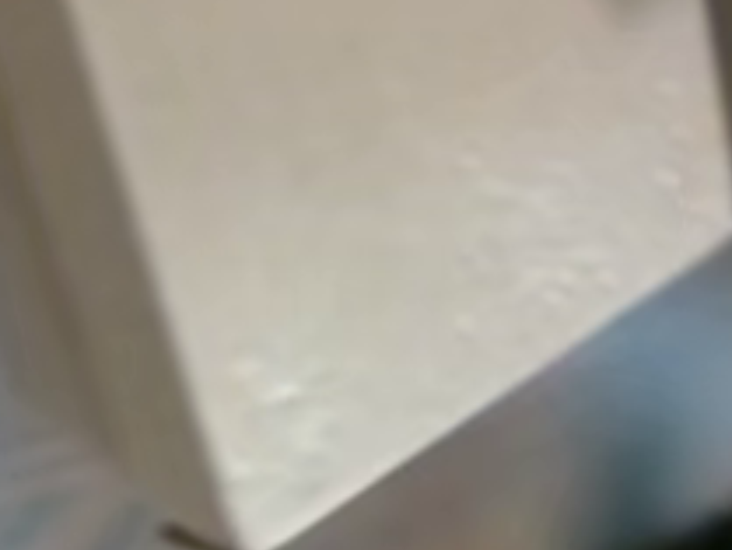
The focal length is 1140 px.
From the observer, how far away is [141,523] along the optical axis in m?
0.380

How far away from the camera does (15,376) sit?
331 mm

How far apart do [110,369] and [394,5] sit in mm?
108

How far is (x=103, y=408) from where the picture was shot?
0.907ft

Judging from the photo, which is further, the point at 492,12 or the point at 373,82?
the point at 492,12

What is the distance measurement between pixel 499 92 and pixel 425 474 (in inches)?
8.63

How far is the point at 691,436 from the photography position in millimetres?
613

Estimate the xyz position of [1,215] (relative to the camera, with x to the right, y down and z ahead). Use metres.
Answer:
(-0.093, -0.015, 0.282)

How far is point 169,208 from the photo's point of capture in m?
0.230

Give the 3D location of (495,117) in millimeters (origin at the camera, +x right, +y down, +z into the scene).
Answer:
(32, -41, 296)

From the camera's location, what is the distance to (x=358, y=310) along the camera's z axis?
266 mm

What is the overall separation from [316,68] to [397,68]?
0.081 ft

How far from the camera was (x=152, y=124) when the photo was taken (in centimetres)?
22.4

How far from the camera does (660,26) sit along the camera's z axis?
1.097ft

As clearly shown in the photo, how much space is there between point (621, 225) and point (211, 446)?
142 millimetres

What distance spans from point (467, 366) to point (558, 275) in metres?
0.040

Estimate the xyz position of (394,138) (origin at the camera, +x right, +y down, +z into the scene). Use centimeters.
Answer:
(0.6, -3.3, 27.2)

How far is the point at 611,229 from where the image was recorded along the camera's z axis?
0.322 m

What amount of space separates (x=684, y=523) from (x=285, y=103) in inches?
17.96
